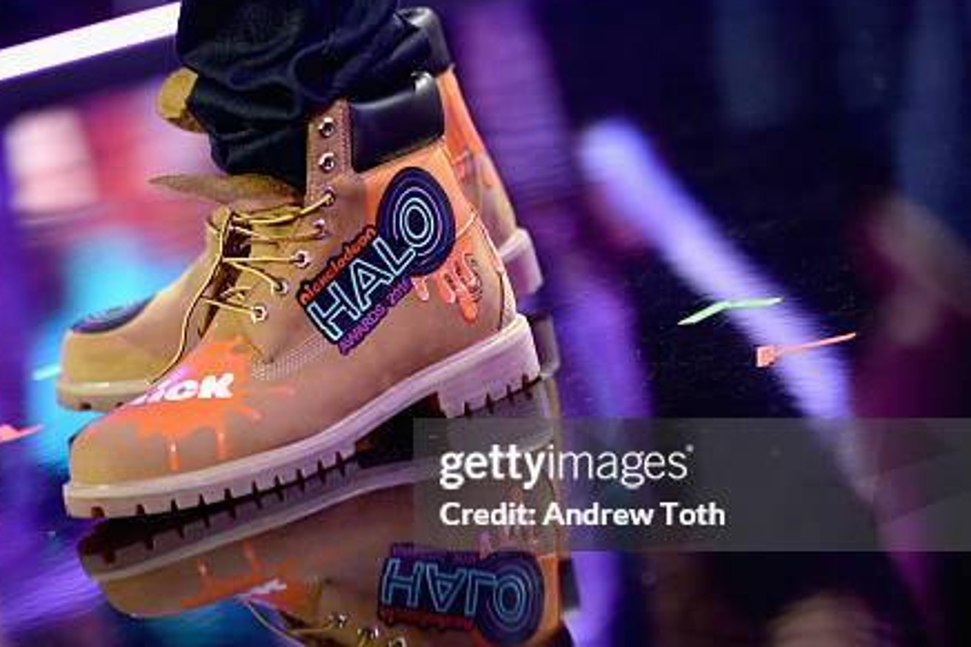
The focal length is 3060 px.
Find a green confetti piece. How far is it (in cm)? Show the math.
Location: (725, 307)
Endpoints: (678, 321), (781, 299)
Span in pixels = sqrt((781 - 678)^2 + (321 - 299)^2) = 105 px
Physical span ≈ 6.4 cm
Distance = focal length * physical span / span in pixels = 3060 * 6.4 / 105 = 186.5 cm
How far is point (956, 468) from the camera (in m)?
1.58
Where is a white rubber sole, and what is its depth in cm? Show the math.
Location: (336, 441)
Endpoints: (69, 512), (536, 356)
Span in pixels = sqrt((536 - 69)^2 + (512 - 356)^2) = 492 px
Physical span ≈ 28.0 cm
Distance = focal length * physical span / span in pixels = 3060 * 28.0 / 492 = 174.1 cm
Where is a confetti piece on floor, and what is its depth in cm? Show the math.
Location: (778, 352)
Endpoints: (754, 359), (856, 334)
Span in pixels = sqrt((856 - 754)^2 + (359 - 334)^2) = 105 px
Physical span ≈ 6.1 cm
Distance = focal length * physical span / span in pixels = 3060 * 6.1 / 105 = 177.8 cm
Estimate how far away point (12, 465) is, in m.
1.83
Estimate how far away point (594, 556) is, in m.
1.56
